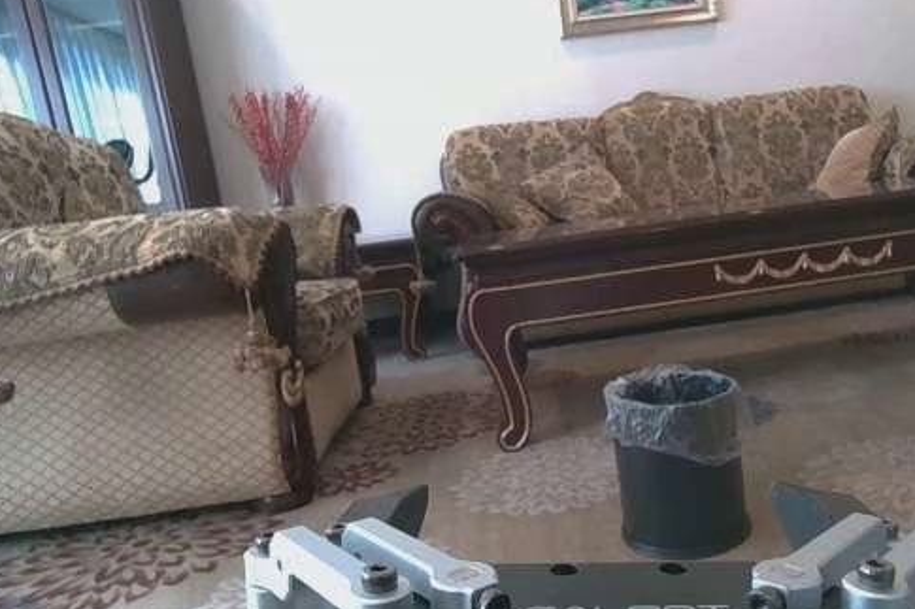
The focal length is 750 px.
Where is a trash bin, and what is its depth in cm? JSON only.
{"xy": [670, 413], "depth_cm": 115.6}
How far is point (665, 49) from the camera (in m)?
3.717
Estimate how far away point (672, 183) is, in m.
3.496
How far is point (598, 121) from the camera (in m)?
3.524
